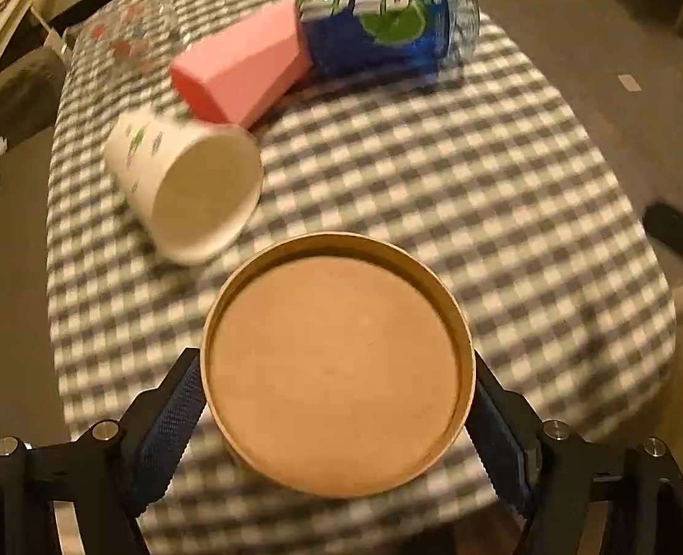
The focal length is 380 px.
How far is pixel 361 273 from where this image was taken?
108 mm

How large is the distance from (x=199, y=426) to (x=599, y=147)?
1.014 metres

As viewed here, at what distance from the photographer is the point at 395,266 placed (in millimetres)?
108

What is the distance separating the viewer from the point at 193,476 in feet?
0.568

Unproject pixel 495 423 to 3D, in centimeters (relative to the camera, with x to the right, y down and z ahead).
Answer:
(3.7, 3.5, 8.0)

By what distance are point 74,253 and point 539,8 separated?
141.9 centimetres

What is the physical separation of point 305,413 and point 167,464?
37 mm

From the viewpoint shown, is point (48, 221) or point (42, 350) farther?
point (42, 350)

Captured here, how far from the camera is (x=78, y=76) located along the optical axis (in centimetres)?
27.2

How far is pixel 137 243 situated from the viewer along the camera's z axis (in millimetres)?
213

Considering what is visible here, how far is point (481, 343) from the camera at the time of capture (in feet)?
0.590

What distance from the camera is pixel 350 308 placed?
0.103 metres

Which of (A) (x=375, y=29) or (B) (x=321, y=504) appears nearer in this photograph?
(B) (x=321, y=504)

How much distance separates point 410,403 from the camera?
0.093 meters

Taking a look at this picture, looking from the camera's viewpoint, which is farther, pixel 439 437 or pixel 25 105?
pixel 25 105

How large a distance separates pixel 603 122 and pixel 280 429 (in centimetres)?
108.7

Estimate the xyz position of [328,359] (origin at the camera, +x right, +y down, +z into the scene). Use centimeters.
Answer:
(-0.3, 2.1, 9.6)

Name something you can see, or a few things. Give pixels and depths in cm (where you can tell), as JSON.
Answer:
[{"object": "clear glass", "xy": [130, 35]}, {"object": "blue bottle", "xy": [387, 20], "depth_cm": 18.2}, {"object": "white paper cup", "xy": [188, 188], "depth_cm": 16.3}, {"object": "pink box", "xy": [243, 72], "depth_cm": 18.3}, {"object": "brown paper cup", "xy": [339, 364], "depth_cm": 9.6}, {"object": "checked desk", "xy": [497, 216], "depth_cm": 19.7}]
